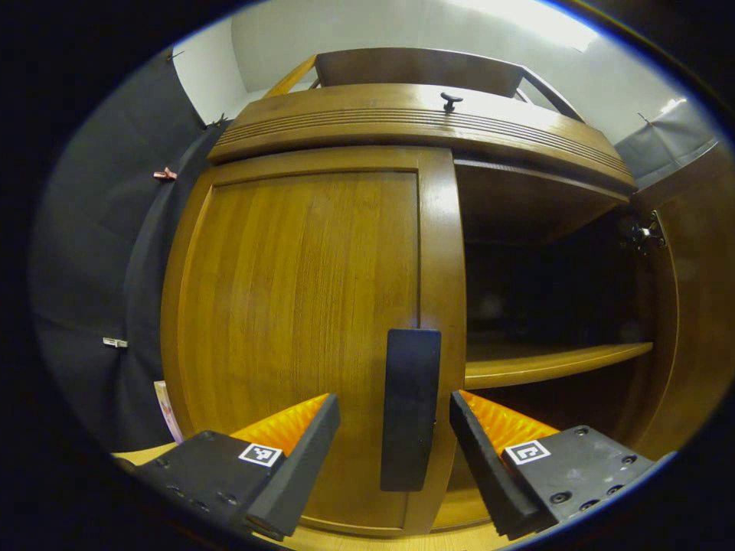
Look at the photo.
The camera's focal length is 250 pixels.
Pick the nearer of the wooden shoe cabinet seen at (x=333, y=252) and the spot at (x=359, y=110). -> That would be the wooden shoe cabinet seen at (x=333, y=252).
Along the viewing direction, how far away is the small dark knob seen at (x=451, y=100)? -> That's 0.187 m.
How do the spot at (x=342, y=431) and the spot at (x=513, y=433) compare, which is closer to the camera? -> Looks like the spot at (x=513, y=433).
Find the depth of the spot at (x=303, y=291). -> Maybe 0.173 m.
